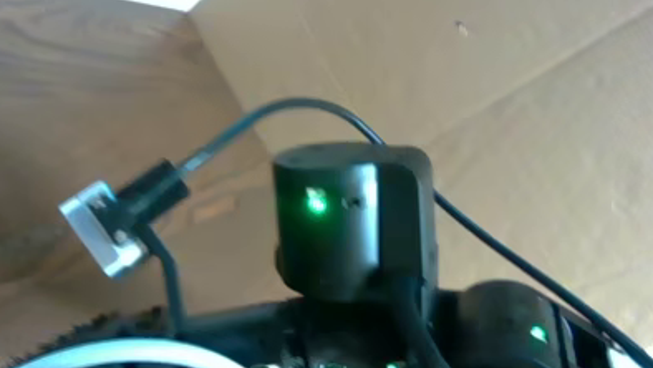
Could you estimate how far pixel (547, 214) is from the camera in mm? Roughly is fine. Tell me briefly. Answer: The camera is 783 mm from pixel (547, 214).
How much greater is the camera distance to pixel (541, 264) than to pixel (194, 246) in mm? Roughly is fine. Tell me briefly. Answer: by 159 mm
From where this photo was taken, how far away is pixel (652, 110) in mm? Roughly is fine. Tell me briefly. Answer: The depth is 714 mm.
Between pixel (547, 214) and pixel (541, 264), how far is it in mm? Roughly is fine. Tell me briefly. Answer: It's about 75 mm.
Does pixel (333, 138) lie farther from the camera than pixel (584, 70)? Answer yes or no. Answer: yes
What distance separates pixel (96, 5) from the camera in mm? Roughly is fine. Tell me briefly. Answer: That's 722 mm.
